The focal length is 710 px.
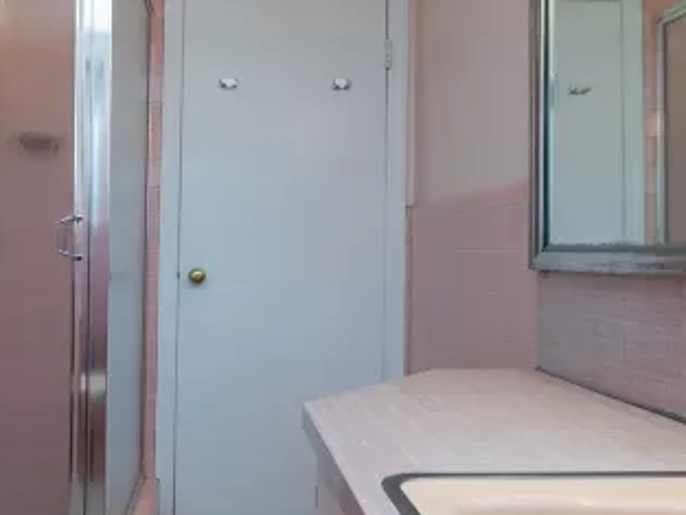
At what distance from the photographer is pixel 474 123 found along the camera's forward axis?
6.70 feet

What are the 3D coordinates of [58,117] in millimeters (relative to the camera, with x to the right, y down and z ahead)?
(-659, -323, 1548)

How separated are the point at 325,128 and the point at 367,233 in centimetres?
41

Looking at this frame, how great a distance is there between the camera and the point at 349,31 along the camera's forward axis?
259 centimetres

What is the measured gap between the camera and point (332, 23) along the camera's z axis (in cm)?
258

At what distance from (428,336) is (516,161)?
862 mm

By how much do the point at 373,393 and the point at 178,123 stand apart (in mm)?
1537

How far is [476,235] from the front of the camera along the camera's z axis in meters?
2.00

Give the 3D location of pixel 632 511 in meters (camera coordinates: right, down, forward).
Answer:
(0.27, 0.25, 0.75)

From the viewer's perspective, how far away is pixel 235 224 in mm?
2512

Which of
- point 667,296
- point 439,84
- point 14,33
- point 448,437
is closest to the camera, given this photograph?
point 448,437

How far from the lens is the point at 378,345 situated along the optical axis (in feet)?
8.56

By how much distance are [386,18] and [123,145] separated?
1.22 m

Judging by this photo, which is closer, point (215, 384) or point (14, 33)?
point (14, 33)

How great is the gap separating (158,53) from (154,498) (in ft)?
5.17

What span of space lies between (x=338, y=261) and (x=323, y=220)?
160 mm

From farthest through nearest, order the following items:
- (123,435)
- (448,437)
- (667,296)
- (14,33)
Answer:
(123,435), (14,33), (667,296), (448,437)

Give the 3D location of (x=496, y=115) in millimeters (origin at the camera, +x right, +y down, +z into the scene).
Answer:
(372, -362, 1880)

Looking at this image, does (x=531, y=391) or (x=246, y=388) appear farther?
(x=246, y=388)

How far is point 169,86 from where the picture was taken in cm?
246

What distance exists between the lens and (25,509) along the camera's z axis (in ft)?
5.12

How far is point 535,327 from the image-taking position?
165 centimetres

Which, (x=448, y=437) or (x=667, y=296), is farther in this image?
(x=667, y=296)
